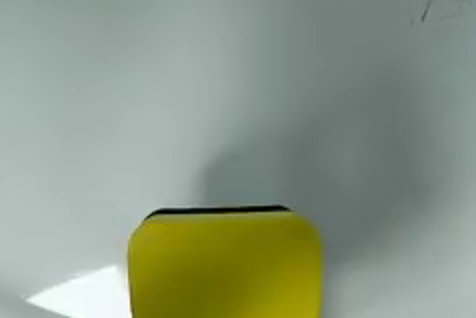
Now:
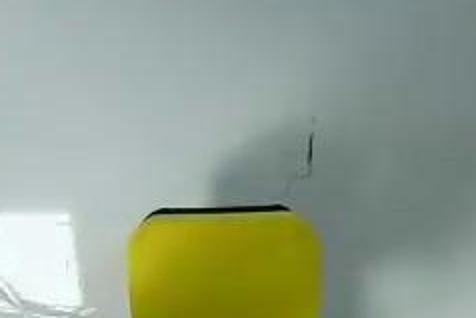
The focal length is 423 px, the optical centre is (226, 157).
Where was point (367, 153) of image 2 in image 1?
out of view
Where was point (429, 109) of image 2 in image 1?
out of view
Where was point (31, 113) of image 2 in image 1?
out of view
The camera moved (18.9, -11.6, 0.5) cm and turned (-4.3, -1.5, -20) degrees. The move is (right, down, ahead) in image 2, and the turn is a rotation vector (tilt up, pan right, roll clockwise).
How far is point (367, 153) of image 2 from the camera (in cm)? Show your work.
Match in image 1: out of view, so can't triangulate
Depth by eye ≈ 16.0 cm
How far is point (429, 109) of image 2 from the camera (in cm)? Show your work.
Match in image 1: out of view, so can't triangulate
Depth by eye ≈ 15.9 cm
